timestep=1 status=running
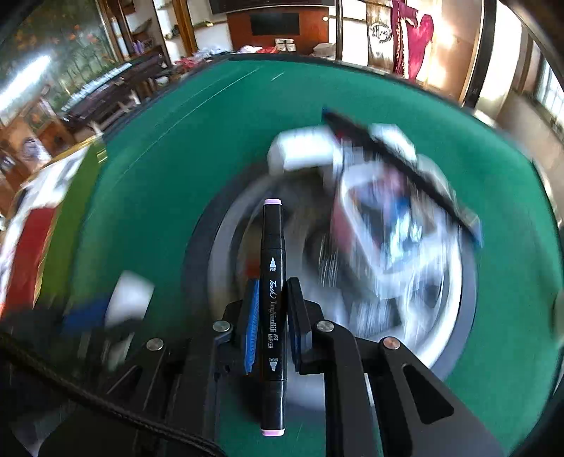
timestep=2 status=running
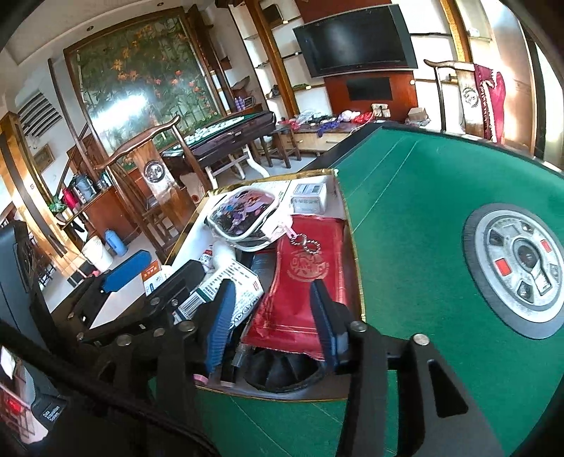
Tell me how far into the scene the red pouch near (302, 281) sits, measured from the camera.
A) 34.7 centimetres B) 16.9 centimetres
B) 16.9 centimetres
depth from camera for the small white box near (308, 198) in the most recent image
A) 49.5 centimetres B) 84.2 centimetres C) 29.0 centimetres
C) 29.0 centimetres
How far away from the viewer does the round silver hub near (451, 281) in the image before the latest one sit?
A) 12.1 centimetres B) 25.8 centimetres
A) 12.1 centimetres
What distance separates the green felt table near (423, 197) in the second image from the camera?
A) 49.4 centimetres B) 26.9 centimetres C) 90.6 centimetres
B) 26.9 centimetres
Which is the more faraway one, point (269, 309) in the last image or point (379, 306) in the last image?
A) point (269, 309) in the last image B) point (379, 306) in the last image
B) point (379, 306) in the last image
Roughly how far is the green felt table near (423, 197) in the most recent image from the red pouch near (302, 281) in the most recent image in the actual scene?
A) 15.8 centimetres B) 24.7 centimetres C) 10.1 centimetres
B) 24.7 centimetres
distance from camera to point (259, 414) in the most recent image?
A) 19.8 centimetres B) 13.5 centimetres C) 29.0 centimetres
B) 13.5 centimetres
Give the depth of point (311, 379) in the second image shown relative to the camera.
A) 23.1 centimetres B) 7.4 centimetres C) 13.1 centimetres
C) 13.1 centimetres
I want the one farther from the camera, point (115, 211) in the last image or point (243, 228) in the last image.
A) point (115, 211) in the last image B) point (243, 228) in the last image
A) point (115, 211) in the last image
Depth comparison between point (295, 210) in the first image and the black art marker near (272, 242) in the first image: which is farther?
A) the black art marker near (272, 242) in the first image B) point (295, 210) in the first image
B) point (295, 210) in the first image
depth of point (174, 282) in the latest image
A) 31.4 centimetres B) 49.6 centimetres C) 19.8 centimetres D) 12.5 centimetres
D) 12.5 centimetres
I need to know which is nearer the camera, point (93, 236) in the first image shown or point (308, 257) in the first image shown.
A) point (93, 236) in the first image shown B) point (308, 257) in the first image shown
B) point (308, 257) in the first image shown
